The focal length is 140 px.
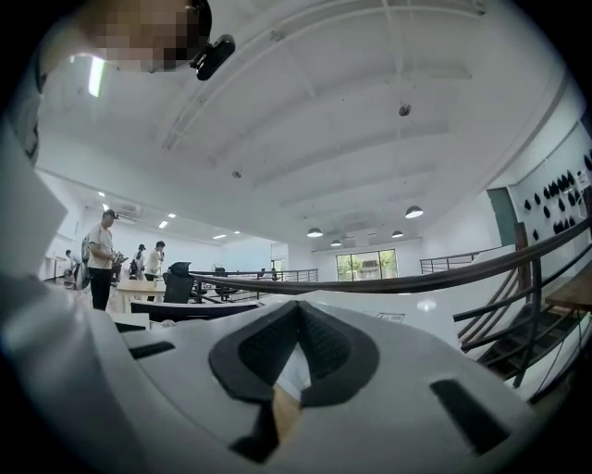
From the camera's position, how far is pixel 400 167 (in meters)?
3.185

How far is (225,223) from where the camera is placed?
12.461ft

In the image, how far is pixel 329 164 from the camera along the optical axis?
3.423 meters

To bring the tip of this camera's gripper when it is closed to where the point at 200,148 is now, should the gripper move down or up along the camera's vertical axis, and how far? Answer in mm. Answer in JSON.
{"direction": "up", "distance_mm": 1901}

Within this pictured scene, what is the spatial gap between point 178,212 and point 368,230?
685.6cm

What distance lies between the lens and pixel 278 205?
17.307ft

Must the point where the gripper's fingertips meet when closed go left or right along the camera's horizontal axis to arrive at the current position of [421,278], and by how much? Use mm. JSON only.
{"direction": "right", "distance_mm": 621}

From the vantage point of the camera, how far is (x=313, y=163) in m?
3.300

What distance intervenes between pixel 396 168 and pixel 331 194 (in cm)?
216.7

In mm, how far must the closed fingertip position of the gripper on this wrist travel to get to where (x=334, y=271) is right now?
6311

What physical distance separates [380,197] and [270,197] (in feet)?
13.172

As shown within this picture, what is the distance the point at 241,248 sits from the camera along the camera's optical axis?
567.8cm

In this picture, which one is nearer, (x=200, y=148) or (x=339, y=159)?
(x=200, y=148)

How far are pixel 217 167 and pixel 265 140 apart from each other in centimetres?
149.7

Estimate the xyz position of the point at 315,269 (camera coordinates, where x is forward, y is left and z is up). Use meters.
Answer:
(6.063, -0.820, -1.688)

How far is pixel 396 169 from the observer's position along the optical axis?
3.311 m

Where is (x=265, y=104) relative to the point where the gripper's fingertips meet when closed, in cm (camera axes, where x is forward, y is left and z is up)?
(174.1, 52.9, 222.7)

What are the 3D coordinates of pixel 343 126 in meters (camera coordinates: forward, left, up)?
(2.336, -0.927, 2.124)

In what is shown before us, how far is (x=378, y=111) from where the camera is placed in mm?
1887

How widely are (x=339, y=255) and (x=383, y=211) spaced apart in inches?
105.12

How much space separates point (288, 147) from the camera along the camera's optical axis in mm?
2908

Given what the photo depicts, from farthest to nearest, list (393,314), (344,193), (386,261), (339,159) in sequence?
(386,261)
(344,193)
(339,159)
(393,314)

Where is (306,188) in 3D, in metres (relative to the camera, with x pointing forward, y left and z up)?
(4.451, -0.300, 1.433)

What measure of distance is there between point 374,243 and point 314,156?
4639 millimetres

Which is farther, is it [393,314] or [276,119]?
[276,119]

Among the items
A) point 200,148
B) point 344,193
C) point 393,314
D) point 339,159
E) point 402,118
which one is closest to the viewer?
point 393,314
